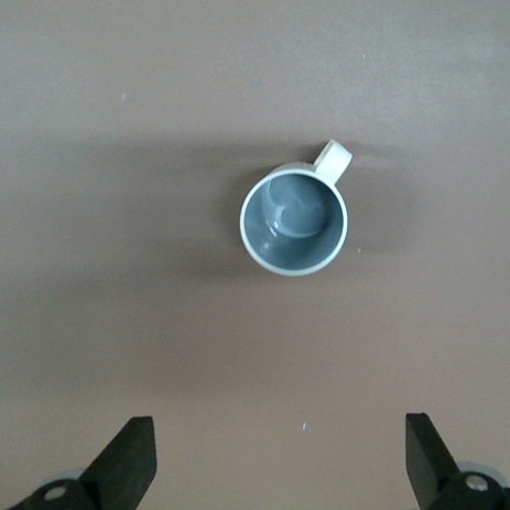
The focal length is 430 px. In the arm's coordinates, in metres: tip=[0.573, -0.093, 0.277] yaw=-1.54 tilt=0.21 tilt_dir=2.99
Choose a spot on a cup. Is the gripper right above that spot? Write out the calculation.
Cup: pixel (294, 220)
Where the gripper would land: (302, 265)
Error right in the picture ≈ -0.011 m
Error up in the picture ≈ 0.019 m
Picture right, in the arm's axes = (cos(yaw), sin(yaw)) = (cos(-1.54), sin(-1.54)) = (0.031, -1.000)
Picture up, in the arm's axes = (-sin(yaw), cos(yaw)) = (1.000, 0.031)
Move = error right × picture right + error up × picture up = -0.011 × (0.031, -1.000) + 0.019 × (1.000, 0.031) = (0.019, 0.012) m
Target = tip + move = (0.573, -0.093) + (0.019, 0.012) = (0.592, -0.081) m
Distance to move = √(0.019² + 0.012²) = 0.022 m
Lined up (within 0.02 m)? 0.022 ≥ 0.02, so no
